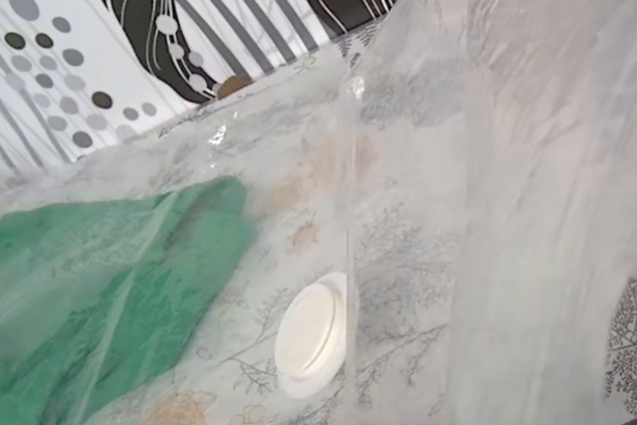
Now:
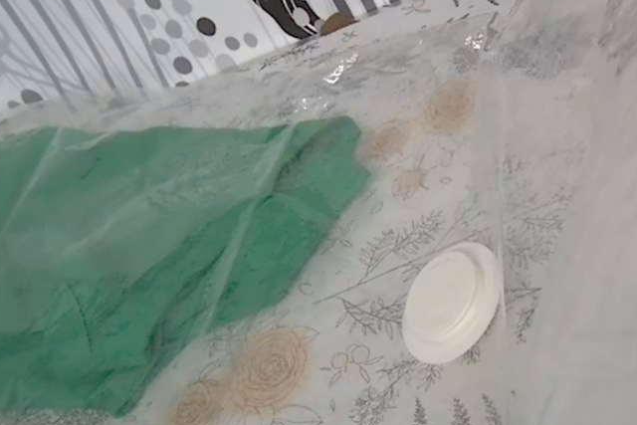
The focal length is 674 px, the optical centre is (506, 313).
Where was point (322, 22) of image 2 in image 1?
[220, 85]
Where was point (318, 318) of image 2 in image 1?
[215, 381]
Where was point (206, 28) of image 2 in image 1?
[102, 101]
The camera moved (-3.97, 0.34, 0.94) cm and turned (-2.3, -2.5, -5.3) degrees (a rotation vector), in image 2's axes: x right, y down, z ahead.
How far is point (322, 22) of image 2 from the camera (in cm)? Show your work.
Match in image 1: (220, 85)
Lens distortion: small, but non-square pixels can throw off triangulation
Estimated depth: about 49.2 cm
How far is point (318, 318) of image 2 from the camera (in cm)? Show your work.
Match in image 1: (215, 381)
Lens distortion: small
Corrected for the turn = (215, 381) rotated by (2.3, 2.5, 5.3) degrees = (246, 328)
Parallax in x = 246 - 318 = -72 px
Pixels from centre = 246 - 506 = -260 px
Depth = (focal length * move right - pixels from centre * move ahead) / parallax = (674 * (-3.97) - (-260) * 0.94) / (-72) = (-2675.78 - (-244.4)) / (-72) = -2431.38 / (-72) = 33.8 cm
